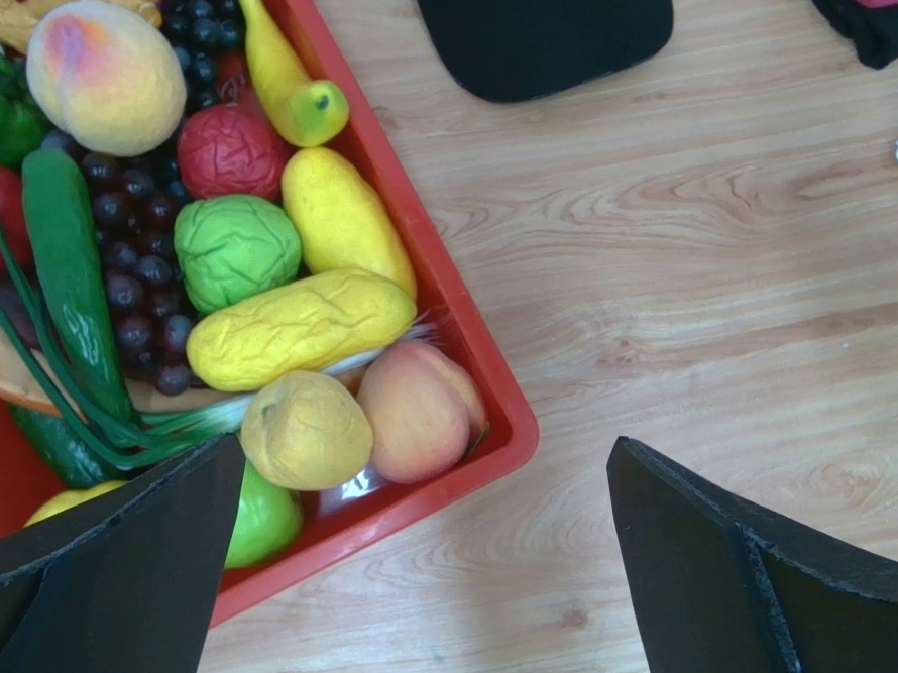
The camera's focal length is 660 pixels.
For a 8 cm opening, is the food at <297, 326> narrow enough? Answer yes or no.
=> Yes
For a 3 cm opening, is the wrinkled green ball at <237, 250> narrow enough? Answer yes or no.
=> No
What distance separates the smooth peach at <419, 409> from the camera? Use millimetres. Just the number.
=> 347
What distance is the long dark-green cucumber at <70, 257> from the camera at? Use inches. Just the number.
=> 12.9
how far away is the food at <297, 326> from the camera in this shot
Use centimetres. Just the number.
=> 33.4
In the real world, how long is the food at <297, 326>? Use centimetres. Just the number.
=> 11.8
